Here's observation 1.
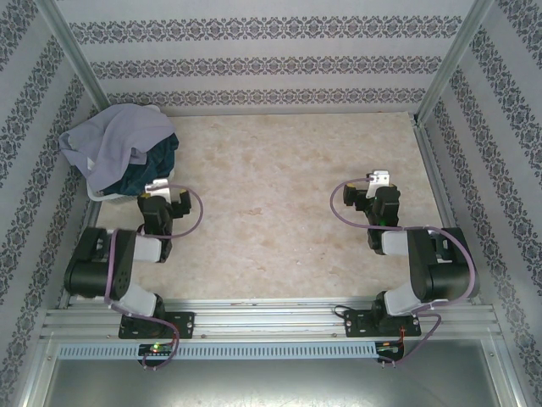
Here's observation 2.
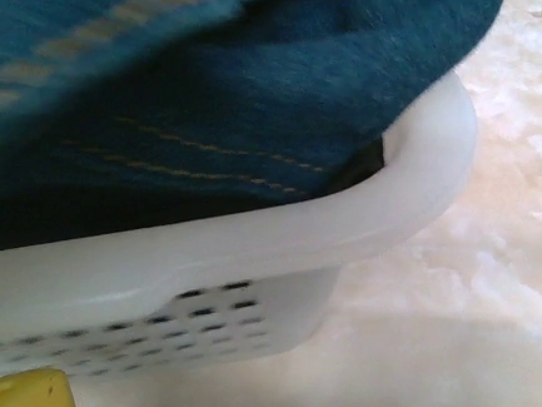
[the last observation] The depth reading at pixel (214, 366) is 17.9 cm.
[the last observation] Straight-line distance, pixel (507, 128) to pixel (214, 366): 19.4 cm.
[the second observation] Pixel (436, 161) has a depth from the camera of 8.8 cm.
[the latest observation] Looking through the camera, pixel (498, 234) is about 20.6 cm away.
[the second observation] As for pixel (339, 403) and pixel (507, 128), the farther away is pixel (507, 128).
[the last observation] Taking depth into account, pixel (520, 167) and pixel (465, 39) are 16.9 cm apart.
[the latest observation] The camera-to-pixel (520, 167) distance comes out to 23.4 cm.
